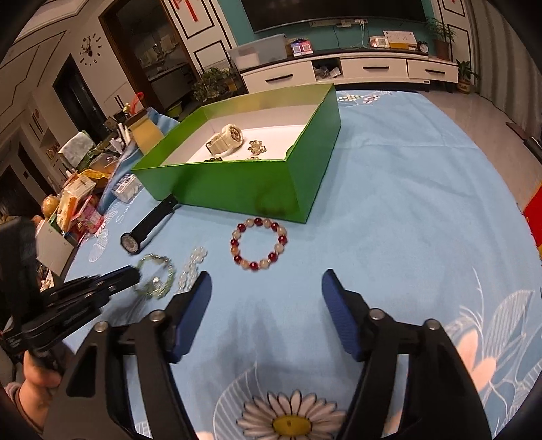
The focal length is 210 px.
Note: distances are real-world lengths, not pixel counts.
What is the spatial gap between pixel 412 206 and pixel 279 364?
18.2 centimetres

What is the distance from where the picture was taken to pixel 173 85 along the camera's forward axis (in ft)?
8.635

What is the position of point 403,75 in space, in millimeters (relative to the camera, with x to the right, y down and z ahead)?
(1155, -1231, 1162)

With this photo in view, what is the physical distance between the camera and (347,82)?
137.3 centimetres

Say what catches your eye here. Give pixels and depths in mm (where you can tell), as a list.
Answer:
- box (237, 183): 188 mm
- red-and-cream bead bracelet (259, 245)
- white watch (225, 139): 314 mm

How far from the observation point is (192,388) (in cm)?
12.3

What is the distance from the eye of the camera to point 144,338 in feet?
0.190

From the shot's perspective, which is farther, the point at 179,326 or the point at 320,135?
the point at 320,135

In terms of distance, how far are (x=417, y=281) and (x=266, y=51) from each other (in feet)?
6.044

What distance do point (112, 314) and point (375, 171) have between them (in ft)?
1.217

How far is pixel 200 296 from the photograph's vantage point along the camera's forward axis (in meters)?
0.097

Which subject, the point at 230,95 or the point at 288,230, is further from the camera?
the point at 230,95

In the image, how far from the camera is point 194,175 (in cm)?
20.7

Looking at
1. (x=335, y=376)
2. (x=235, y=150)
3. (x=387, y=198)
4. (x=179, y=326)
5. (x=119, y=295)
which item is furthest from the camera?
(x=235, y=150)

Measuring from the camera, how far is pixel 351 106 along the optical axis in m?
0.334

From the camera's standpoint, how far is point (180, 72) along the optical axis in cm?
272.7

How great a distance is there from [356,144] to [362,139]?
18 millimetres

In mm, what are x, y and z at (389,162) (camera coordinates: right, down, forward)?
(146, -70, 214)
